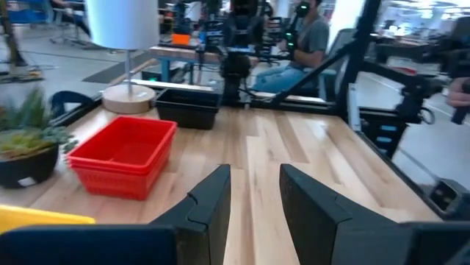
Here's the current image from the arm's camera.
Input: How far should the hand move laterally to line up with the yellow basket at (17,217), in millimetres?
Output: 219 millimetres left
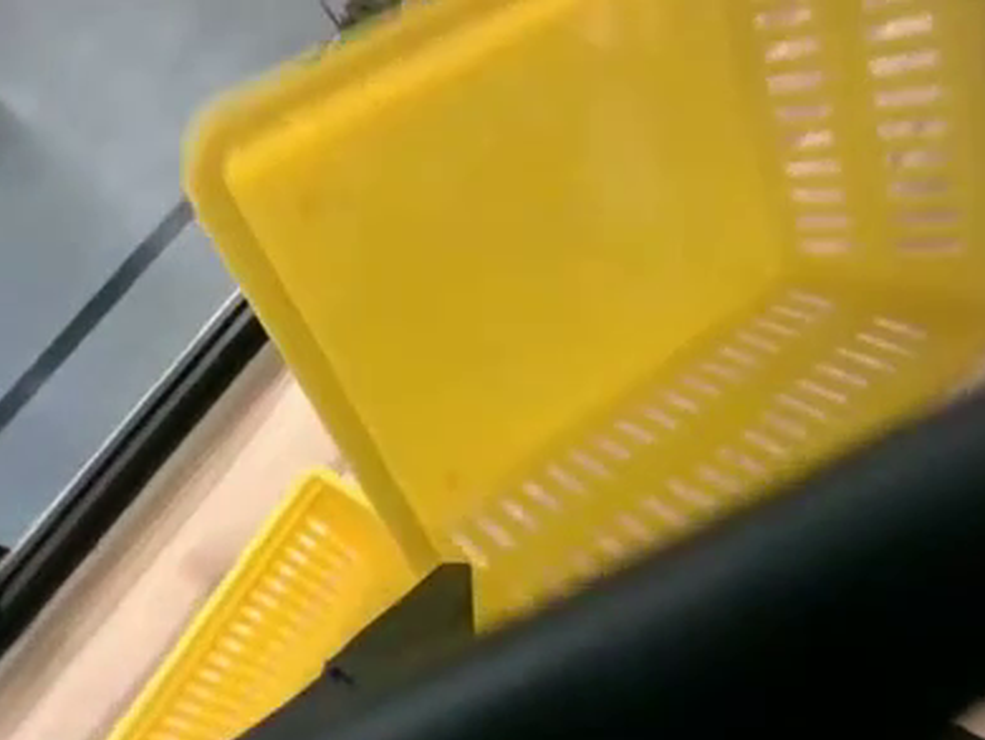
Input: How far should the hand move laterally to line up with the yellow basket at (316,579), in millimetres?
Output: 83 millimetres left
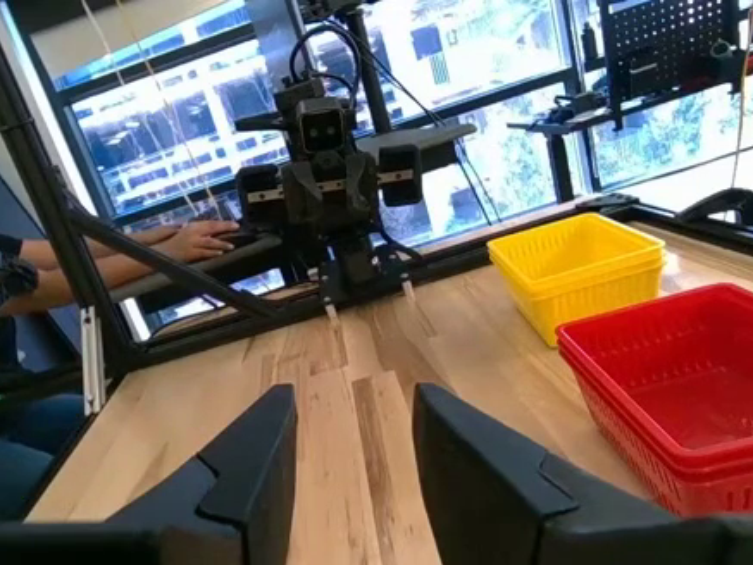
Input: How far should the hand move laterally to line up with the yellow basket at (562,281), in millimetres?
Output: 211 millimetres right
